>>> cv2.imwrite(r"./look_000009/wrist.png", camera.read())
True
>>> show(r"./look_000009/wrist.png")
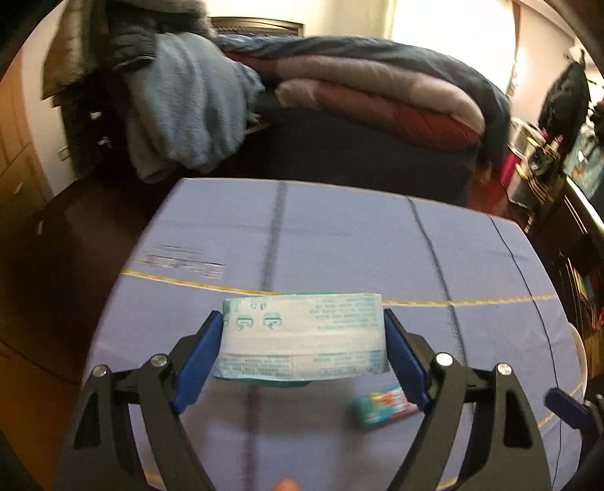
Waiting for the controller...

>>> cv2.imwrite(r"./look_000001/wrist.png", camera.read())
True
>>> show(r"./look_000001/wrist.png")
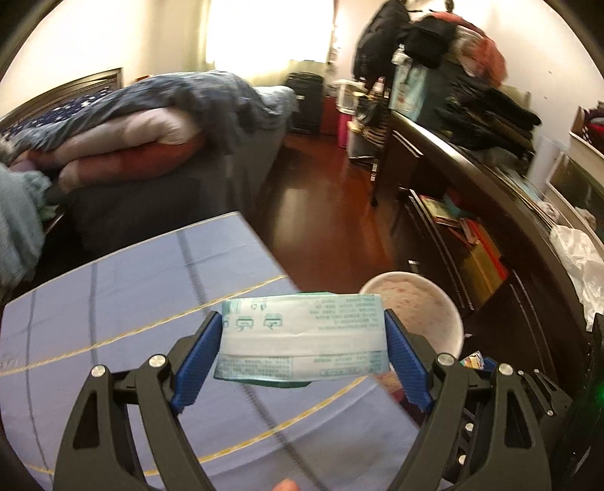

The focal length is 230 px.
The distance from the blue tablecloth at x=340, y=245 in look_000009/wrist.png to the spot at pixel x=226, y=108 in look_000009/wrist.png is 17.3 inches.
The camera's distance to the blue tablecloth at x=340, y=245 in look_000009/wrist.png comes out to 8.5 inches.
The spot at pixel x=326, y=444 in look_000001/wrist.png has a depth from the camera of 6.0 inches.
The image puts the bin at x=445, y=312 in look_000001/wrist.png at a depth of 15.5 inches.
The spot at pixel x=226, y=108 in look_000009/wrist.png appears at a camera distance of 17.1 inches.
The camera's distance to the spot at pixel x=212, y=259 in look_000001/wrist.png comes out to 11.9 inches.
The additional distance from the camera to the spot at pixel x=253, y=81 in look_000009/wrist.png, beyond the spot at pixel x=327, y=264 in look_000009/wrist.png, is 11.6 inches.
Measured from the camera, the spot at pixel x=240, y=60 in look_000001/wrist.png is 81.1 inches away.
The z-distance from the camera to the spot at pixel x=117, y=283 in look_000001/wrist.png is 9.6 inches.
